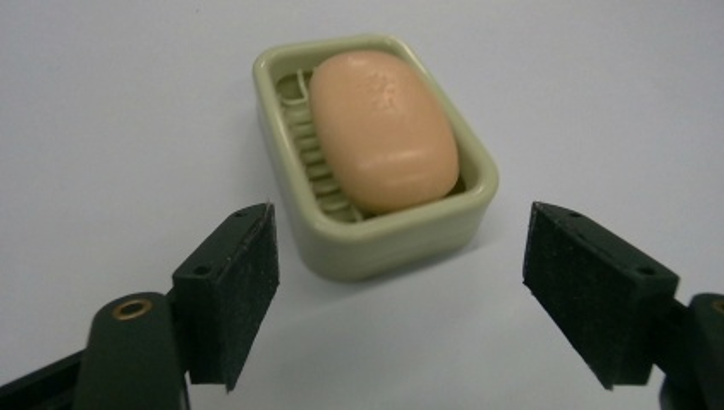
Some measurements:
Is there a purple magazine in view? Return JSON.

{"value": false}

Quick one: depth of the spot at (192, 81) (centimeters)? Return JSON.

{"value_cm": 23.0}

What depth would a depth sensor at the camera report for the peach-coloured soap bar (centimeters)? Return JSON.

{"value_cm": 14.8}

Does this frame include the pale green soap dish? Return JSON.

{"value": true}

